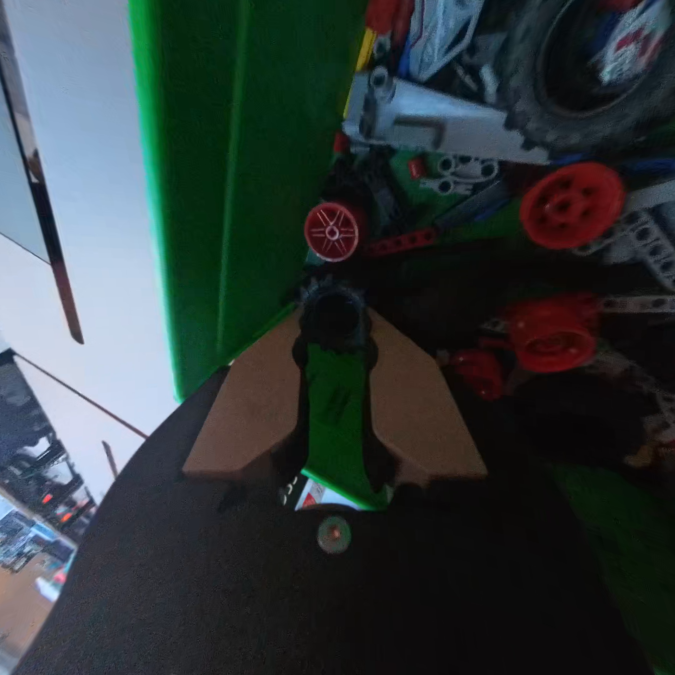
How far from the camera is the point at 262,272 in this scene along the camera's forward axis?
145mm

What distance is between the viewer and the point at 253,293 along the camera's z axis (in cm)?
14.8

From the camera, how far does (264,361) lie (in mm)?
96

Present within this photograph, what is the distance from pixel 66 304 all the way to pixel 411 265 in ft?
1.29

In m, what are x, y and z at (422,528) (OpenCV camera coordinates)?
(0.015, 0.034, 0.051)

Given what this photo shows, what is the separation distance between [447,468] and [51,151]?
0.33 meters

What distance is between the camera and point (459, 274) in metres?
0.15

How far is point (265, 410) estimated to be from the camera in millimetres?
79

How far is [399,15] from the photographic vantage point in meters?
0.11

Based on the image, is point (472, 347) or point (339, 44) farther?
point (472, 347)

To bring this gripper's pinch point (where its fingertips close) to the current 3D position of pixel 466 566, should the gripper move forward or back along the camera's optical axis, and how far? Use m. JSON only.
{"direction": "back", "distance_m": 0.106}

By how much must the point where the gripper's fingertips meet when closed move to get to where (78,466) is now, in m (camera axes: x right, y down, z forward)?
(-0.730, 0.380, 0.648)

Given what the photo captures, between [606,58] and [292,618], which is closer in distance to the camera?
[292,618]

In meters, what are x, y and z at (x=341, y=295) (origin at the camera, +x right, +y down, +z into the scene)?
(0.002, -0.019, 0.128)

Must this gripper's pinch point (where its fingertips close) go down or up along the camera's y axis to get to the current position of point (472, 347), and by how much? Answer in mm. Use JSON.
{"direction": "down", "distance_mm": 21}

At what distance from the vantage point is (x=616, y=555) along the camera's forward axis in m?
0.15

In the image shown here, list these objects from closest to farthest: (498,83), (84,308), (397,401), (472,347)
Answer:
1. (397,401)
2. (498,83)
3. (472,347)
4. (84,308)

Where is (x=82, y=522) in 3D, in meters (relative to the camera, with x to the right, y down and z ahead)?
(-3.608, 2.627, 4.011)

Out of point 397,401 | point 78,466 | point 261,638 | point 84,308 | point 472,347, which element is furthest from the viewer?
point 78,466

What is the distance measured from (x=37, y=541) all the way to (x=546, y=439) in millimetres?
6052

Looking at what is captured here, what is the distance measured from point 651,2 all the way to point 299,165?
12.2cm

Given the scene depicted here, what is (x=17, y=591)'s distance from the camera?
158.31 inches

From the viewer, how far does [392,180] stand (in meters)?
0.14

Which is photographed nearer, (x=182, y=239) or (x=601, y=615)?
(x=601, y=615)

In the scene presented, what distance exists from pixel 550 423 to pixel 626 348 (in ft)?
0.17

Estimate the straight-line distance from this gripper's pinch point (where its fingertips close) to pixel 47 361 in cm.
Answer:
53.8

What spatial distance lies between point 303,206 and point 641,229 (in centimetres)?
14.5
